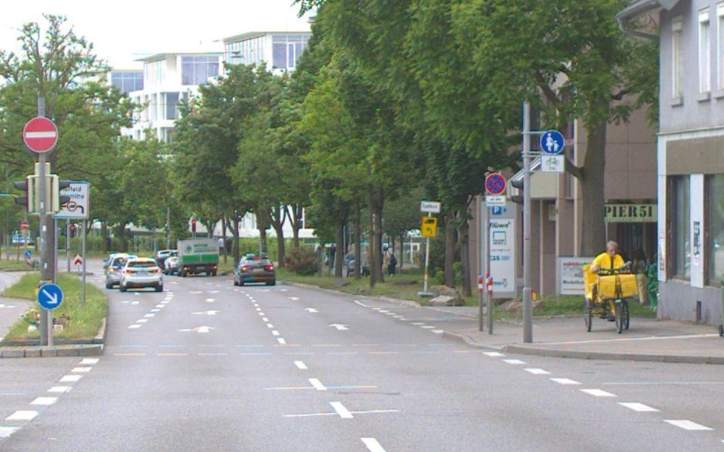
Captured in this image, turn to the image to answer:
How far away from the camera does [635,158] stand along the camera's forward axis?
2946 inches

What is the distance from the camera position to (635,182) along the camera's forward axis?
74813mm

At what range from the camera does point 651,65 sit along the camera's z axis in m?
62.1

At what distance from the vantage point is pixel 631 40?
61555 mm

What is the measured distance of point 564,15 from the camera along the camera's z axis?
58.5m

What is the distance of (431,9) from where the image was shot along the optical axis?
202ft

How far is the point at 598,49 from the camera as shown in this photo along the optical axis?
63.6m

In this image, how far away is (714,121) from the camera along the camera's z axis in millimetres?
51672

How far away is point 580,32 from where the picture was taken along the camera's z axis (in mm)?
65843

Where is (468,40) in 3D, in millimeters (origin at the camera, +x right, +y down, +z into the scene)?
(2453, -4240, 60915)

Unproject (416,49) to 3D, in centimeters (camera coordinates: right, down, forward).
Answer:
(126, -412, 6228)
